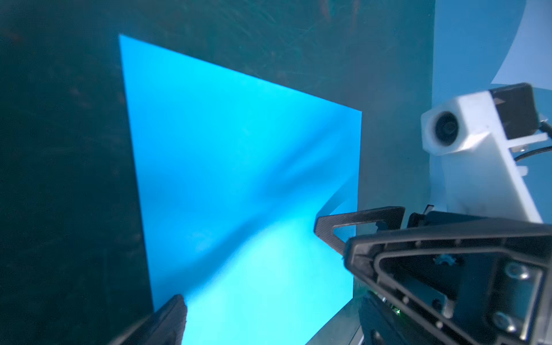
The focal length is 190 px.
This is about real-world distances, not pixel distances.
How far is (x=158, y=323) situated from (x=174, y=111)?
79 mm

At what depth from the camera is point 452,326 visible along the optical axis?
0.088 metres

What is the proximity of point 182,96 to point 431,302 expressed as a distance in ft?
0.494

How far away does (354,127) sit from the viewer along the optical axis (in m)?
0.189

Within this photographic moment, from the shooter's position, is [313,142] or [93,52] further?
[313,142]

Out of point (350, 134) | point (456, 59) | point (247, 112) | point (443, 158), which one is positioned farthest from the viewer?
point (456, 59)

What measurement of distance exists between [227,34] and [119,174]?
0.079 m

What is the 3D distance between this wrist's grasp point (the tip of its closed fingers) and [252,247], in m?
0.032

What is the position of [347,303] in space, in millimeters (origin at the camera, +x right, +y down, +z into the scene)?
(85, 130, 218)

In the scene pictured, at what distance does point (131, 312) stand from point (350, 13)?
24.0 cm

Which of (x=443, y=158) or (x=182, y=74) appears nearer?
(x=182, y=74)

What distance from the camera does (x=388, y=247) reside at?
9.8cm

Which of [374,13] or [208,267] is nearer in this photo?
[208,267]

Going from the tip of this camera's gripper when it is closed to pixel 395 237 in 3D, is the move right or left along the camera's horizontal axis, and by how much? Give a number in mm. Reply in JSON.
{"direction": "right", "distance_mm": 61}

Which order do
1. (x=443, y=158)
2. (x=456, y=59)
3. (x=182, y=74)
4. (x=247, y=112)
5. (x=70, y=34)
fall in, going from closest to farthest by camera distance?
1. (x=70, y=34)
2. (x=182, y=74)
3. (x=247, y=112)
4. (x=443, y=158)
5. (x=456, y=59)

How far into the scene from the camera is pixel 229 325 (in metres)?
0.116

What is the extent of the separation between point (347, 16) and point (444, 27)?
1.012 ft

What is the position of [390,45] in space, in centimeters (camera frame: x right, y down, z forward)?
(13.6, -14.6, 22.3)

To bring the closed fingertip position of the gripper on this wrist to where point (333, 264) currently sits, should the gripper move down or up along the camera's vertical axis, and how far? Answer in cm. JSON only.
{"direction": "down", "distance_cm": 2.6}

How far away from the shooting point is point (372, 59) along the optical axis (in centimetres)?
19.8

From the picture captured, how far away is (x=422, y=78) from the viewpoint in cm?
31.5

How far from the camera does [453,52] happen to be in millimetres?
336

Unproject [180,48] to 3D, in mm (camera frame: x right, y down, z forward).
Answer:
(-40, -54, 84)

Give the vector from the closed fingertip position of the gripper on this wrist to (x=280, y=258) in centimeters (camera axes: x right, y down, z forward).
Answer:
(0.6, 0.2, 4.5)

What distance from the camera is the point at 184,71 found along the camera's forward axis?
0.086 metres

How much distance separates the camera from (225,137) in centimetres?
10.2

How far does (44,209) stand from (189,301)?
0.224 ft
